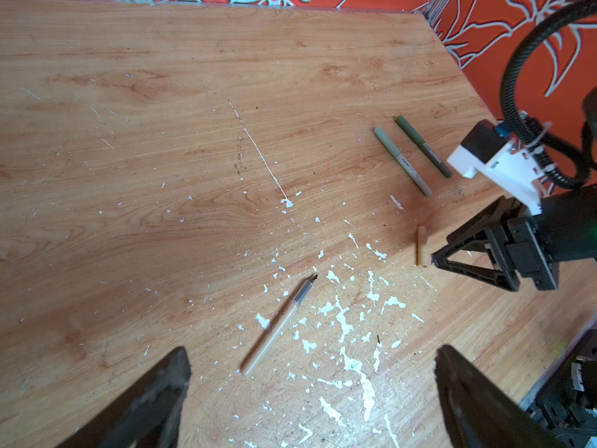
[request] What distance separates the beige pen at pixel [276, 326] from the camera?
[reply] Approximately 271 mm.
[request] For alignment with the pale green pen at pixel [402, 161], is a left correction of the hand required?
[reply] Nope.
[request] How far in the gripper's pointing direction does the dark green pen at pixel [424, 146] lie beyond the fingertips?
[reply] Approximately 392 mm.
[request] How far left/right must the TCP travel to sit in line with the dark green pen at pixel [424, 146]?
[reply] Right: 208 mm.
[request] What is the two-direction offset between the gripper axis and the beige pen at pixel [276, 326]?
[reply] Left: 35 mm; down: 134 mm.
